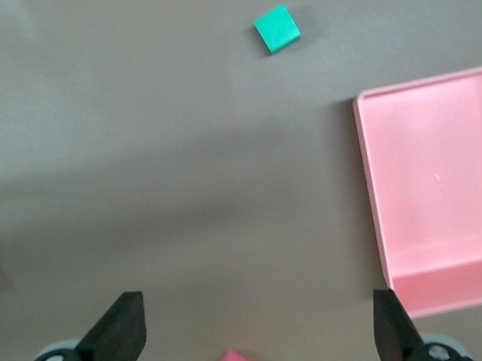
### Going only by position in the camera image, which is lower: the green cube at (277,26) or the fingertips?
the fingertips

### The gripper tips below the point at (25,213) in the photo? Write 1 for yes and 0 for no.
1

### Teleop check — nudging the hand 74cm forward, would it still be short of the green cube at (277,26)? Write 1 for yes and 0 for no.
0

